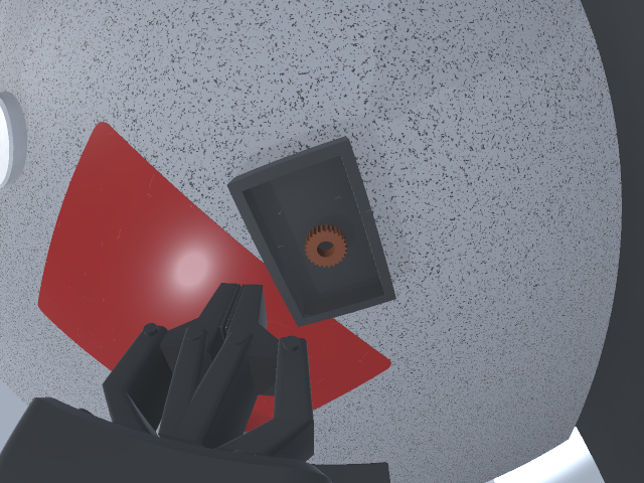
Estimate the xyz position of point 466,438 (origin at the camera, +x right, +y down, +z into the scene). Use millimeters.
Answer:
(227, 310, 357)

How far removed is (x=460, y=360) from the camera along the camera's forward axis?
0.863 ft

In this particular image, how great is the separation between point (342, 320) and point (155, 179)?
6.96 inches

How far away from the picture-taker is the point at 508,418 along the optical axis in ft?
1.118

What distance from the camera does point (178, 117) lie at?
6.36 inches

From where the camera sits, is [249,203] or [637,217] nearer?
[249,203]

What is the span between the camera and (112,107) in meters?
0.154

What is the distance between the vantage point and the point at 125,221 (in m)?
0.191

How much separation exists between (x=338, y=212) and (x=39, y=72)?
0.887 feet

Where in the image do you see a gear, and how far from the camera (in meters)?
(328, 254), 0.195 meters

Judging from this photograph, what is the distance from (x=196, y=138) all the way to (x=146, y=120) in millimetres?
40

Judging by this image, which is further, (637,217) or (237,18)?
(637,217)

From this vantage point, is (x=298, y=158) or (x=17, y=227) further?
(x=17, y=227)

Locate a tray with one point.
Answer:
[304,209]

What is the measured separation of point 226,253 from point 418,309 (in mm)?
156

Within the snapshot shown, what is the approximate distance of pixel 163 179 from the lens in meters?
0.179

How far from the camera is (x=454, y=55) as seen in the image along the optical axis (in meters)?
0.146

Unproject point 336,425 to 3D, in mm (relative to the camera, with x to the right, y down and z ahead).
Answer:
(18, 221, 310)

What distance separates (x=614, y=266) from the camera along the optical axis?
22.0 centimetres
